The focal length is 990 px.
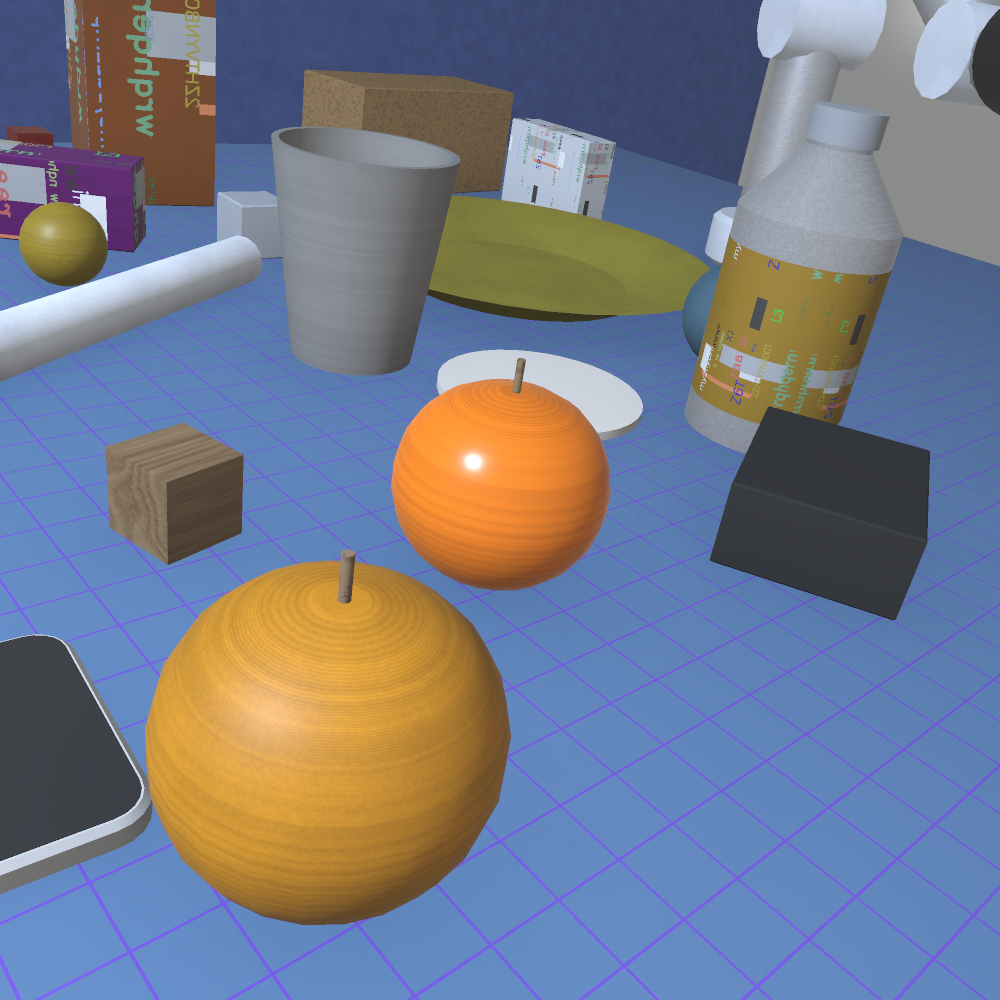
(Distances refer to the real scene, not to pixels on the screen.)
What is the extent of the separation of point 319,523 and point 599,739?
0.411 feet

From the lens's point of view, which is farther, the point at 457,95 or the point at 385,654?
the point at 457,95

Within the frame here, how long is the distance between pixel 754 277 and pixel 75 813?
0.319 metres

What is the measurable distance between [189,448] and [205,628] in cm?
13.3

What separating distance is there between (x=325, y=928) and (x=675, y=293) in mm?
468

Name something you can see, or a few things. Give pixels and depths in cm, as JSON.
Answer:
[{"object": "block", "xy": [250, 220], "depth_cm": 56.1}, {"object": "box", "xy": [828, 512], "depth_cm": 32.3}]

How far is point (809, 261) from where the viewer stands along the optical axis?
39.1 centimetres

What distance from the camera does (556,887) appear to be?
21.4 cm

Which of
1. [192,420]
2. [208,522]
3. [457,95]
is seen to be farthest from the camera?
[457,95]

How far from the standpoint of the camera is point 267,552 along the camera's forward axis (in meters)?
0.311

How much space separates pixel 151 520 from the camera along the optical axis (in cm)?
29.4

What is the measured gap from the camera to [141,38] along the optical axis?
23.45 inches

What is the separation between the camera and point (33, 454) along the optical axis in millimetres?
343

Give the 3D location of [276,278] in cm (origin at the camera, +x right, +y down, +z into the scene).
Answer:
(-12.4, -12.3, 55.1)

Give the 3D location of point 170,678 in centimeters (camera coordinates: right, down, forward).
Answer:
(-6.0, 3.2, 18.0)

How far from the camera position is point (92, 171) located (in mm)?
530

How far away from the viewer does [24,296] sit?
47.1cm

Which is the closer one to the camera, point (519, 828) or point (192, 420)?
point (519, 828)
